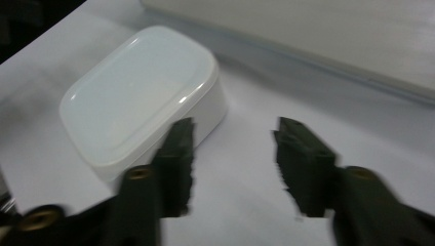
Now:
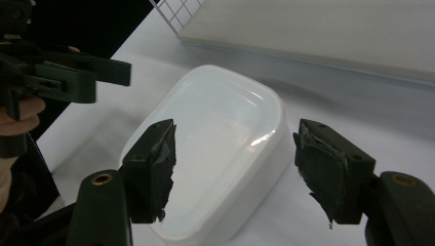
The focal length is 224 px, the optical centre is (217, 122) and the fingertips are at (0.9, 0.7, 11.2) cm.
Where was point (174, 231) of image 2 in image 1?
[101, 157]
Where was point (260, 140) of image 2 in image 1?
[189, 91]
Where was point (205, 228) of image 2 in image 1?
[130, 158]
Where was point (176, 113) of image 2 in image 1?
[124, 63]
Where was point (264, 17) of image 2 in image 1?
out of view
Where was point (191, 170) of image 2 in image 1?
[127, 111]
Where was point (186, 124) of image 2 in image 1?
[131, 74]
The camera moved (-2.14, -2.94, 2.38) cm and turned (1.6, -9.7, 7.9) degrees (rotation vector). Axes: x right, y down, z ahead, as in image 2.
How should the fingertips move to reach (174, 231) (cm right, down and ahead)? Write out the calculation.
Match in image 1: (101, 157)
Lens distortion: small
Without the rotation = (101, 157) rotated by (-1.6, 9.7, -7.9) degrees = (151, 173)
Disparity in y = 173 − 231 = -58 px
Pixels from centre = 173 − 122 = 51 px
Depth = (focal length × move down − pixels from centre × move ahead) ÷ disparity = (224 × (-2.94) − 51 × 2.38) ÷ (-58) = (-658.56 − 121.38) ÷ (-58) = -779.94 ÷ (-58) = 13.4 cm
Right of the camera = (x − centre x) × depth ÷ focal length = (174 − 217) × 13.4 ÷ 224 = -2.6 cm
Down from the camera = (y − centre y) × depth ÷ focal length = (231 − 122) × 13.4 ÷ 224 = 6.5 cm
Offset = (right, down, depth) − fingertips = (-2.6, 6.5, 13.4) − (0.9, 0.7, 11.2) = (-3.5, 5.8, 2.2) cm
Between the fingers? no
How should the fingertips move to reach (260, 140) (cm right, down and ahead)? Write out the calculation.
Match in image 1: (189, 91)
Lens distortion: small
Without the rotation = (189, 91) rotated by (-1.6, 9.7, -7.9) degrees = (223, 99)
Disparity in y = 99 − 140 = -41 px
Pixels from centre = 99 − 122 = -23 px
Depth = (focal length × move down − pixels from centre × move ahead) ÷ disparity = (224 × (-2.94) − (-23) × 2.38) ÷ (-41) = (-658.56 − (-54.74)) ÷ (-41) = -603.82 ÷ (-41) = 14.7 cm
Right of the camera = (x − centre x) × depth ÷ focal length = (260 − 217) × 14.7 ÷ 224 = 2.8 cm
Down from the camera = (y − centre y) × depth ÷ focal length = (140 − 122) × 14.7 ÷ 224 = 1.2 cm
Offset = (right, down, depth) − fingertips = (2.8, 1.2, 14.7) − (0.9, 0.7, 11.2) = (1.9, 0.5, 3.5) cm
Between the fingers? no
